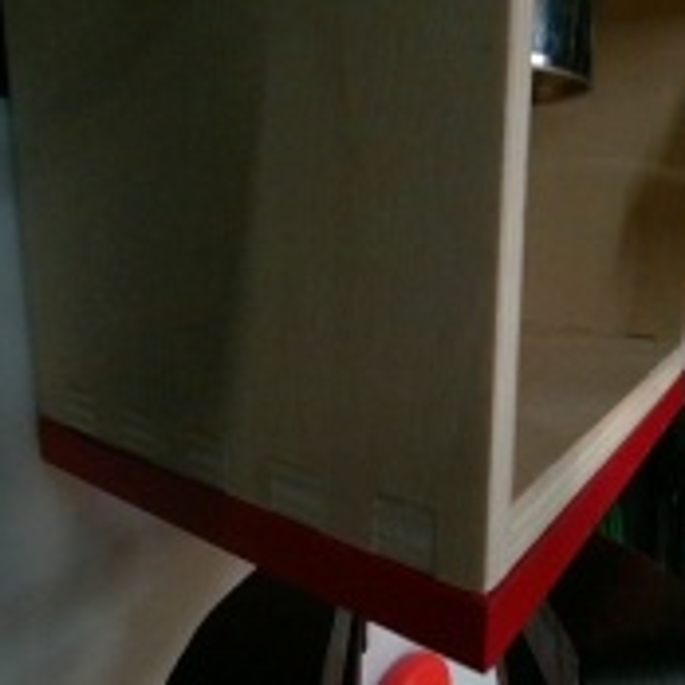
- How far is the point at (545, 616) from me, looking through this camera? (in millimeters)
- 82 mm.
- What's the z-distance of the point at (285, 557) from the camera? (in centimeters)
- 8 cm.
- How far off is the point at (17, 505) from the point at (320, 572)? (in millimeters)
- 66 mm.
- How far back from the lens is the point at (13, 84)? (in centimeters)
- 11 cm.
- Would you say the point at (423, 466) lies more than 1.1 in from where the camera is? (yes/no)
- Yes.
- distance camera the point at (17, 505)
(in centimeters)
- 11 cm.
